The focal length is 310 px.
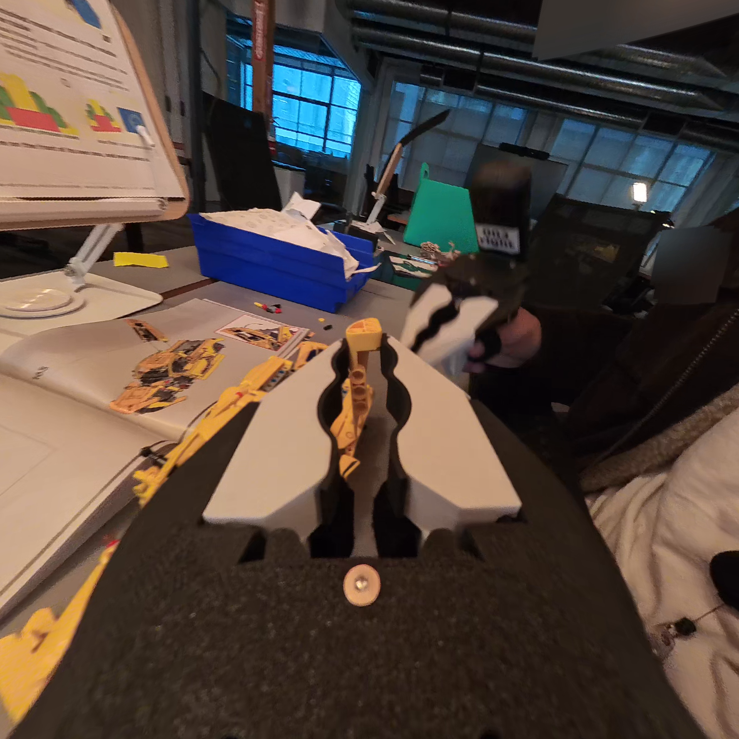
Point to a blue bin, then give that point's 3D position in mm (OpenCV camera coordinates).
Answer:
[276, 264], at (-159, -179, 528)

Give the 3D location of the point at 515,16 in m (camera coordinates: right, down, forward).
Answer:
(1.770, -4.291, 3.767)

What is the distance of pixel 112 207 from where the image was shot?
32.5cm

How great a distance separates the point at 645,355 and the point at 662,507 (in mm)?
140

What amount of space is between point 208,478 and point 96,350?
0.333m

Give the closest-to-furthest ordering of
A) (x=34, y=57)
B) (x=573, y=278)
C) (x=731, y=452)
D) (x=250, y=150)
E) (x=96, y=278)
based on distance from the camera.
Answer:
(x=731, y=452) < (x=34, y=57) < (x=96, y=278) < (x=573, y=278) < (x=250, y=150)

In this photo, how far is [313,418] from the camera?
0.290ft

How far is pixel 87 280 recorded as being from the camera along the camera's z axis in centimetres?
45.8

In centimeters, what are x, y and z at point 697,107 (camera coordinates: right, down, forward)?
(423.9, -338.4, 400.6)

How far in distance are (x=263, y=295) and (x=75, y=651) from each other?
0.564m

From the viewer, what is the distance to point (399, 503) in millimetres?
77

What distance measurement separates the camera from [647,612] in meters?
0.206

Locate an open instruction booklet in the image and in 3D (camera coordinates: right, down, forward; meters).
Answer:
(120,368), at (-0.240, -0.001, 0.299)

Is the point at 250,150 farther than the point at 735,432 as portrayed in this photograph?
Yes

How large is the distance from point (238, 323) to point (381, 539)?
0.358m

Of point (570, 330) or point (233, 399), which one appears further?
point (570, 330)

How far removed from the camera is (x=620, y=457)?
0.292 m

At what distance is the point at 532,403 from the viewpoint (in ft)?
1.259

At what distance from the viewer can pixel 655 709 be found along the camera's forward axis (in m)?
0.041

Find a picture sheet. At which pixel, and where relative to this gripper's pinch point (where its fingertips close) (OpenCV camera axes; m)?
(76, 112), offset (-0.297, -0.246, 0.161)

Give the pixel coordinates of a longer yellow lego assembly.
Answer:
(224, 416)
